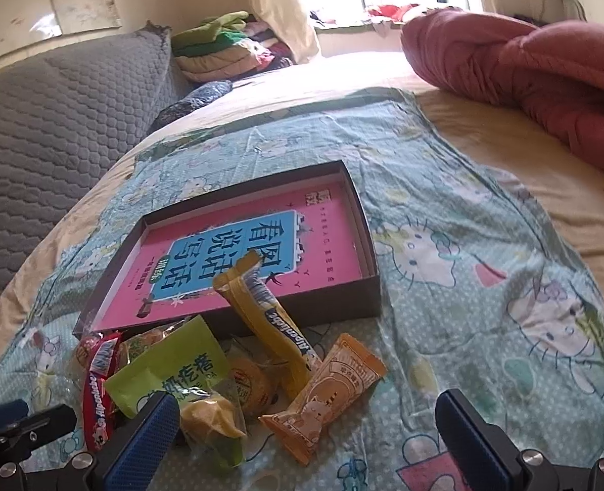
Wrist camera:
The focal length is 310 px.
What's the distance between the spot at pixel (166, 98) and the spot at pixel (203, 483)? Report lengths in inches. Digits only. 64.2
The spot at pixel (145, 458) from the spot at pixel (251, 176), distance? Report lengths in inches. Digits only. 17.5
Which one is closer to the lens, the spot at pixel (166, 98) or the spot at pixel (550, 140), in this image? spot at pixel (550, 140)
